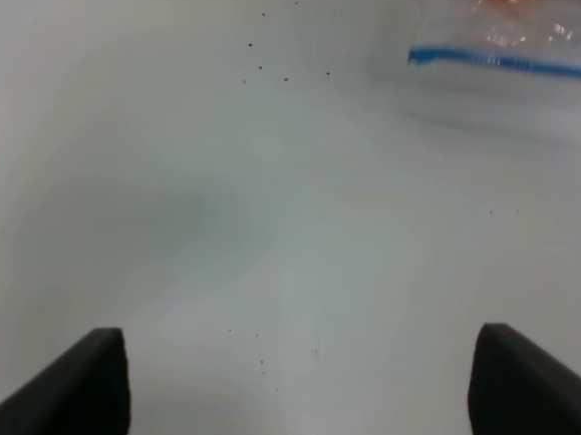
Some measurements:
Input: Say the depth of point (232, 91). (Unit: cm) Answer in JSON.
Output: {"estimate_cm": 46}
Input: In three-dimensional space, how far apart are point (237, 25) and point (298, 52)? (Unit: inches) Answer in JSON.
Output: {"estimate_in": 2}
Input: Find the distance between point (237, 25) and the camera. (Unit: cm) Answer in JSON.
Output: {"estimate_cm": 49}
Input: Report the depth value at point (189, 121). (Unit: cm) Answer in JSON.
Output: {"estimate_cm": 44}
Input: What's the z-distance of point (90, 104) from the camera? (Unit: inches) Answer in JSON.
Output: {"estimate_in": 17}
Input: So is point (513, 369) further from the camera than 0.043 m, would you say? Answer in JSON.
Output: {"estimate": true}
